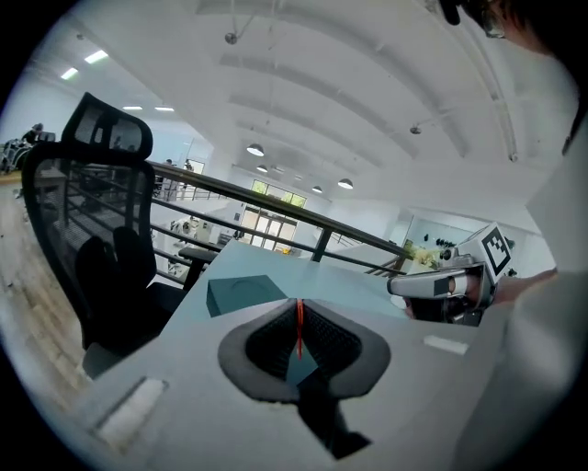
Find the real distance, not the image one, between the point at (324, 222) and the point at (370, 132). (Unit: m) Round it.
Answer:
3.9 metres
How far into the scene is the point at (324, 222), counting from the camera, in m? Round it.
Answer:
0.9 metres
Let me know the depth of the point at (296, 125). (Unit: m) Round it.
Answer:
3.8 metres
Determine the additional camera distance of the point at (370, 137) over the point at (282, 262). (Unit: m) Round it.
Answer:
2.5 metres
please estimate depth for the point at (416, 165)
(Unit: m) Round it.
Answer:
3.2 metres
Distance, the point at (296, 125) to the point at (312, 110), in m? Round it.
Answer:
0.9 metres
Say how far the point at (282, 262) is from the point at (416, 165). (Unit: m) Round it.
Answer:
5.1 metres
